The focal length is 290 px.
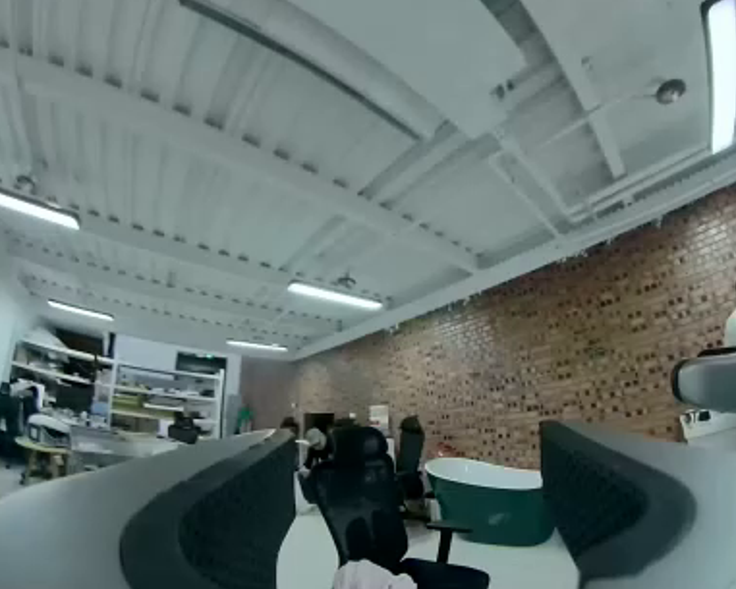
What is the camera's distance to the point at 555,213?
8.056 ft

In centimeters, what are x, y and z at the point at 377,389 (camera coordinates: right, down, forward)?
(12.4, 145.4, 438.7)

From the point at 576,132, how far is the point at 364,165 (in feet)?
5.380

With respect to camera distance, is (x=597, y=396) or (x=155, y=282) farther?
(x=155, y=282)

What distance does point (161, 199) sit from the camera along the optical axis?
7.960 feet

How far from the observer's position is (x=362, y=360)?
4.879m

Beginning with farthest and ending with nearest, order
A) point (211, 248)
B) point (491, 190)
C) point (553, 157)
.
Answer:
point (211, 248) → point (491, 190) → point (553, 157)

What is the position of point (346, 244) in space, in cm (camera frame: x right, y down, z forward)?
(-23.9, -54.8, 318.5)

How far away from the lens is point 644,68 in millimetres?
1018

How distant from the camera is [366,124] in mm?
1771

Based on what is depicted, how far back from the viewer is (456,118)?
1.334m

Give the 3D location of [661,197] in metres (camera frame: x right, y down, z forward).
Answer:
(2.494, -0.841, 1.669)

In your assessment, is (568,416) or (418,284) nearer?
(568,416)

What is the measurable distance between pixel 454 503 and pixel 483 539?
1.325 ft

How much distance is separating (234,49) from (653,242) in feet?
11.115

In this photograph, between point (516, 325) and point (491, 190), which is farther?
point (516, 325)

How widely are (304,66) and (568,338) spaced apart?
2861 millimetres

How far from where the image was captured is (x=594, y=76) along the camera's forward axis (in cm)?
118.7

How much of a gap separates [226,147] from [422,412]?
345.5 centimetres

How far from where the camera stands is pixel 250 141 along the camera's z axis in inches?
74.95

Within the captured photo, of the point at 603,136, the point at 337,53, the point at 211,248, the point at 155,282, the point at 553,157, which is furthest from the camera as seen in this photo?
the point at 155,282

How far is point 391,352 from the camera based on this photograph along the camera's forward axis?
14.209 feet

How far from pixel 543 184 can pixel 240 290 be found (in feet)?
13.639
